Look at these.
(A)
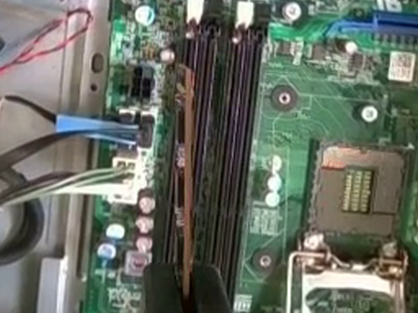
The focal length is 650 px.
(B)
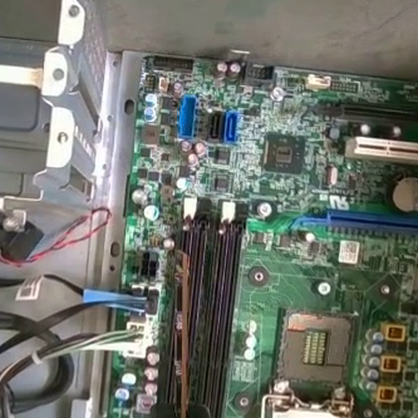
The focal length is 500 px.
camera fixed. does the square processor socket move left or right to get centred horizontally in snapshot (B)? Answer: left
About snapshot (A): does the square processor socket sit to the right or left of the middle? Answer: right
